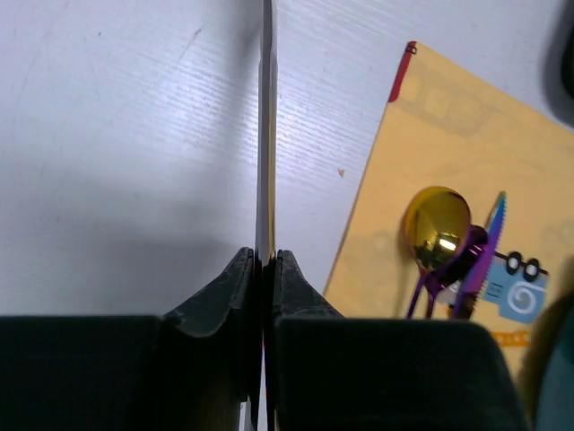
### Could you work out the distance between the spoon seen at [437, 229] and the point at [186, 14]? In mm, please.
The distance separating the spoon seen at [437, 229] and the point at [186, 14] is roughly 190 millimeters.

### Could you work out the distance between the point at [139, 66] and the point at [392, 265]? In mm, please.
The distance separating the point at [139, 66] and the point at [392, 265] is roughly 191 millimeters.

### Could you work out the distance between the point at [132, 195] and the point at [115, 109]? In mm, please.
The distance separating the point at [132, 195] and the point at [115, 109] is roughly 44 millimeters.

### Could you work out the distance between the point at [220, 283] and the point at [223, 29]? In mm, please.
The distance separating the point at [220, 283] and the point at [223, 29] is roughly 144 millimeters.

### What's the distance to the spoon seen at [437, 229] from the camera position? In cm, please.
Measured from the camera, the spoon seen at [437, 229] is 22.2 centimeters away.

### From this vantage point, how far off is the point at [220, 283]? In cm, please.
The point at [220, 283] appears at a camera distance of 10.4 centimeters.

